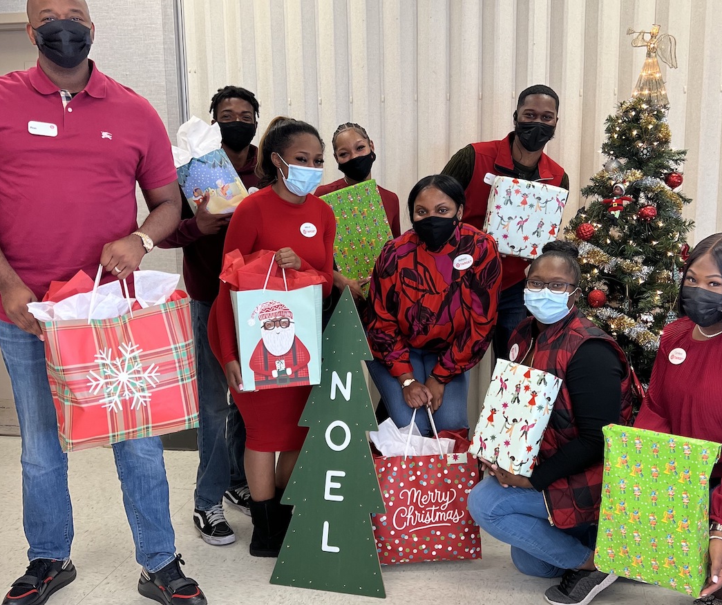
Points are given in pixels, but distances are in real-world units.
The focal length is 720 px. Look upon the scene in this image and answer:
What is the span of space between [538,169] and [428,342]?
997 mm

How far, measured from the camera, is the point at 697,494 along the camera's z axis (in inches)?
71.0

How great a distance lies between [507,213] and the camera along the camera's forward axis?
288cm

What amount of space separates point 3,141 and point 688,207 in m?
3.19

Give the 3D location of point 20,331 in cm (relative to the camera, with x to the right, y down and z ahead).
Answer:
(-101, 9, 216)

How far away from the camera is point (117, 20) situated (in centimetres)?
385

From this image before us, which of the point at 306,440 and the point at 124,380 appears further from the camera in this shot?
the point at 306,440

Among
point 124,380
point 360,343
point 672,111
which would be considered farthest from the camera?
point 672,111

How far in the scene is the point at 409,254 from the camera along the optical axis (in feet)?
8.76

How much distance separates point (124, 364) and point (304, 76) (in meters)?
2.31

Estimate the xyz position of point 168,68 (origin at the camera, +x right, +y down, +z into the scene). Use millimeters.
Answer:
(-1032, -1257, 3883)

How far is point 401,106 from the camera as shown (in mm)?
3815

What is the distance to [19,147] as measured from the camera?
2.05m

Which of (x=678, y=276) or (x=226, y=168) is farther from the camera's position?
(x=678, y=276)

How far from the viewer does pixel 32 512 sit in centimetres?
230

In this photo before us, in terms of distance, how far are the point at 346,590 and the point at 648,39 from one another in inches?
116

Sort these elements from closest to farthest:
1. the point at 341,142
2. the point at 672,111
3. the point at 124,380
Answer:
the point at 124,380 → the point at 341,142 → the point at 672,111

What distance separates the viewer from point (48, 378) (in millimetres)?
2209

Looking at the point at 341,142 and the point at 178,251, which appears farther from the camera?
the point at 178,251

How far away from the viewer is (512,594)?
2407 millimetres

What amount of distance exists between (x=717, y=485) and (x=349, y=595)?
1214 mm

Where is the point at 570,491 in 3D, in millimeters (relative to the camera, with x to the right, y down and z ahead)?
(656, 592, 2234)

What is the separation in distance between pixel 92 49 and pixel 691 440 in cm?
353
